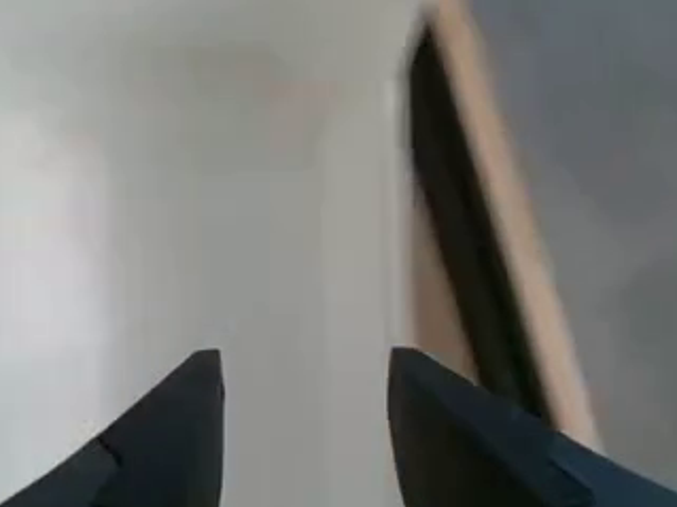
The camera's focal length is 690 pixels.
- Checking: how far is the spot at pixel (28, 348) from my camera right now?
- 0.236 meters.
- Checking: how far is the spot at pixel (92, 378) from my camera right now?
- 0.240 meters.
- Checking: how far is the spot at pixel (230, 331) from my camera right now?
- 0.254 meters.
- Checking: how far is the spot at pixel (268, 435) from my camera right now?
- 0.254 meters.
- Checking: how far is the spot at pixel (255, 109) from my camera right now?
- 0.268 meters.
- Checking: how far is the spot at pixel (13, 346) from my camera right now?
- 0.234 meters.
